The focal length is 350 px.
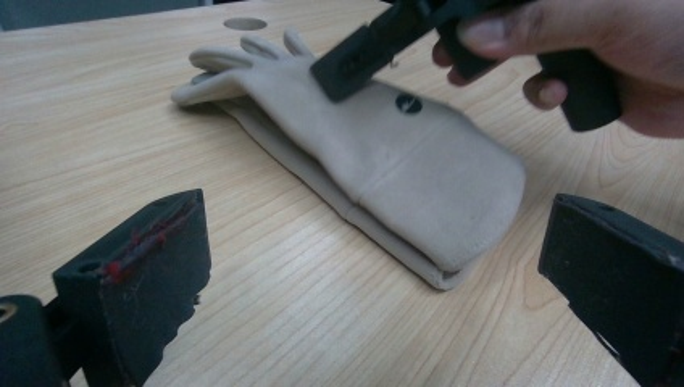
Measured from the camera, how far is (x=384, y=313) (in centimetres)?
14.5

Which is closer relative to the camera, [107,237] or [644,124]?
[107,237]

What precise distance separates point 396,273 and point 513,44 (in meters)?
0.11

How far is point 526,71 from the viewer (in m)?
0.37

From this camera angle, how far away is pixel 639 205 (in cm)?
21.7

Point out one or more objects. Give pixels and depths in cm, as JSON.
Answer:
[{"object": "glove", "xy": [404, 170], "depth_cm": 17.5}]

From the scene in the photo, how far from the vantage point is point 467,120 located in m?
0.19

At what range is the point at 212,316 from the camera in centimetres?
13.7

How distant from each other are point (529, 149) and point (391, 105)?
0.429 feet

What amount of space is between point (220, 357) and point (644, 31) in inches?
7.83

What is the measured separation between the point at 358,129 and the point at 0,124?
22.6 centimetres

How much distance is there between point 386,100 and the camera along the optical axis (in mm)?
190

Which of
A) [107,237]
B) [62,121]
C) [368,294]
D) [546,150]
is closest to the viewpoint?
[107,237]

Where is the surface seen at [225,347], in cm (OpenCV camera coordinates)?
(-4.3, 5.7, 12.9)

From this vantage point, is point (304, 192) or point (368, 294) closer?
point (368, 294)

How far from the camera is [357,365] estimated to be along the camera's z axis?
0.13 m

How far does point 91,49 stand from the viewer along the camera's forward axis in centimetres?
32.1

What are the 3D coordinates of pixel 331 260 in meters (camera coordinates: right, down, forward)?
(-0.005, 0.031, 0.163)
